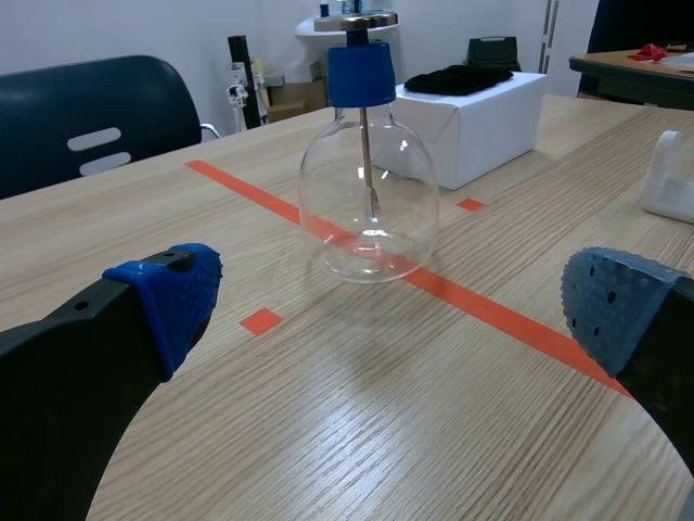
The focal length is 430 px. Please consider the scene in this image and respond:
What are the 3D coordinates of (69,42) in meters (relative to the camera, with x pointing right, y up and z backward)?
(-0.881, 0.707, -1.323)

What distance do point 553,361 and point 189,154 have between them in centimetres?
49.8

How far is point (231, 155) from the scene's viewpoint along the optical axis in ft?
1.756

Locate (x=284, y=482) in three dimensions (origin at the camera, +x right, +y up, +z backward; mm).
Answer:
(-27, -89, -176)

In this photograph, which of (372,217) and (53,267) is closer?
(372,217)

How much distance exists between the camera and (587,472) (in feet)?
0.561

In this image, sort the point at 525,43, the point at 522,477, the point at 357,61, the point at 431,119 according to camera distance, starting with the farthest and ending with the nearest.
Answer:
the point at 525,43 > the point at 431,119 > the point at 357,61 > the point at 522,477

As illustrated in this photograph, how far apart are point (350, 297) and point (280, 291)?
4.9 cm

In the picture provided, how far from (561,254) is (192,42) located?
75.52 inches

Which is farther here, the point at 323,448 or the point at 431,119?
the point at 431,119

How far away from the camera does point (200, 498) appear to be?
173 mm

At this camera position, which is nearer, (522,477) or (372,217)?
(522,477)

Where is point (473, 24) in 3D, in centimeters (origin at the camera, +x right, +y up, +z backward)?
(71.6, 142.6, -247.0)

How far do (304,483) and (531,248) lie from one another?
0.230m

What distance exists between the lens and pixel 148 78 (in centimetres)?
90.0

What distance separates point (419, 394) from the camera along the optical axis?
0.209 metres

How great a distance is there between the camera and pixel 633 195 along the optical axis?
0.371 metres

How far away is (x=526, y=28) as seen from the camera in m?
2.331

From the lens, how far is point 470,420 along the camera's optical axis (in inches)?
7.67

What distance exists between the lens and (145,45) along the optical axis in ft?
5.117

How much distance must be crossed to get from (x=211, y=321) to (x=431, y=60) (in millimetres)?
2825

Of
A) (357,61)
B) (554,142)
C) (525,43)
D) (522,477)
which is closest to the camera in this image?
(522,477)

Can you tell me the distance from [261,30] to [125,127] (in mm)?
1787
